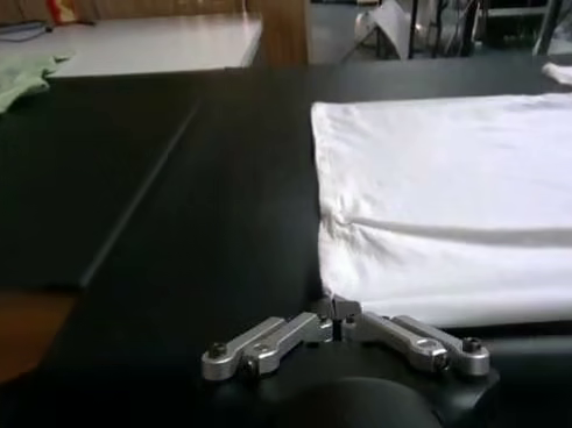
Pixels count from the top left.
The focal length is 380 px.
estimated depth of pixel (299, 237) - 316 millimetres
dist pixel (23, 43) to pixel (44, 358) - 1022 millimetres
viewer distance to pixel (248, 69) - 671 millimetres
camera-to-pixel (44, 358) distance - 250 millimetres
more distant: pixel (394, 198) or pixel (23, 43) - pixel (23, 43)
pixel (155, 201) camera range - 377 millimetres
estimated depth of pixel (113, 214) - 368 millimetres
